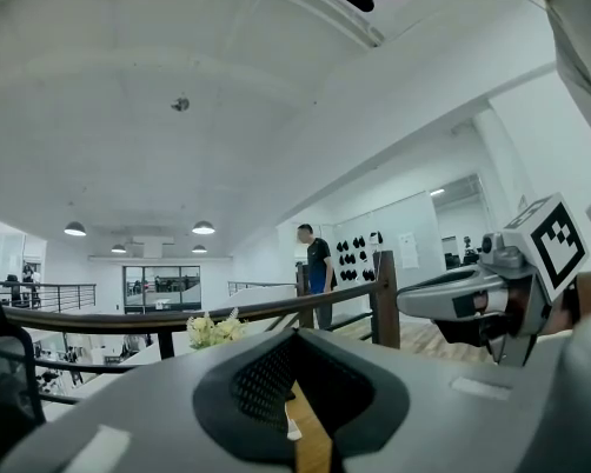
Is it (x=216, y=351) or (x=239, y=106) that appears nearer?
(x=216, y=351)

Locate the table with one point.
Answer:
[313, 457]

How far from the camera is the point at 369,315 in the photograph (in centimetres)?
125.7

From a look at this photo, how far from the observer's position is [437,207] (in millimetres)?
3287

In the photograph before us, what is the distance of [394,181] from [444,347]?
117.74 inches

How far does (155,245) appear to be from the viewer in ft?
15.48

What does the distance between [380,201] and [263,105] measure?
287.9cm

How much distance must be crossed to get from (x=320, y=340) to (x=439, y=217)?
4.48 meters

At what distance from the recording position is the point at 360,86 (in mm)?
1584

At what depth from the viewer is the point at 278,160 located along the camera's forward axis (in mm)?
3044

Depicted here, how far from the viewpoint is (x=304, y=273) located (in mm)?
2614

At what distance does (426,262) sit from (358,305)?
1.61 meters

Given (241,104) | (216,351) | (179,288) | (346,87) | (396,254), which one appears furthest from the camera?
(179,288)

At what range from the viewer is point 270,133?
2768 millimetres

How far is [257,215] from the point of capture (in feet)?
12.05

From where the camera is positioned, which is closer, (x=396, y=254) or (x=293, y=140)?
(x=293, y=140)

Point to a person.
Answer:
[316, 272]

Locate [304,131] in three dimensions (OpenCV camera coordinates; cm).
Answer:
(13.5, -158.0, 245.5)

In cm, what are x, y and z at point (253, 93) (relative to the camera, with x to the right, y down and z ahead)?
(-54.9, -193.6, 200.7)
